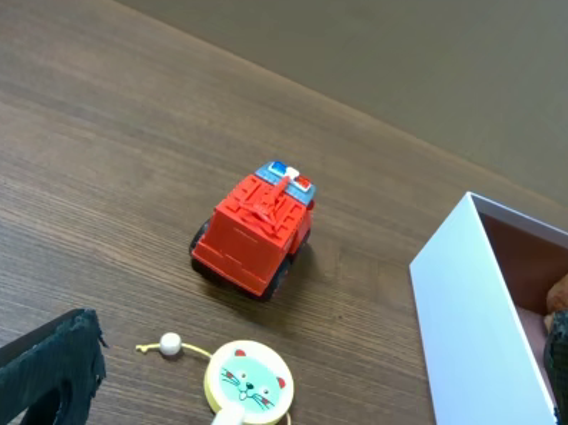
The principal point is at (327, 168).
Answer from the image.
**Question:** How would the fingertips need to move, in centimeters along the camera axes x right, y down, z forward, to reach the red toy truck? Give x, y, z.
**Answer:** -4.3, 0.7, 17.5

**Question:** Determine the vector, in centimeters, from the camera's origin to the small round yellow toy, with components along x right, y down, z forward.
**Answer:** -4.4, 11.5, 25.7

